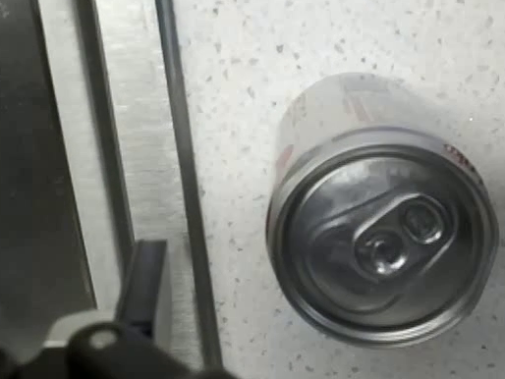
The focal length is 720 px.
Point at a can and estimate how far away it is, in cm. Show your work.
Pixel: (380, 222)
Endpoints: (271, 197), (496, 226)
Apparent span = sqrt((496 - 271)^2 + (226 - 197)^2) = 227 px
Actual span: about 5.5 cm
Distance = focal length * actual span / apparent span = 720 * 5.5 / 227 = 17.4 cm
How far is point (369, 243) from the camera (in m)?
0.177
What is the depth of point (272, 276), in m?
0.288
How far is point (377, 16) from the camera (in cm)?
26.2
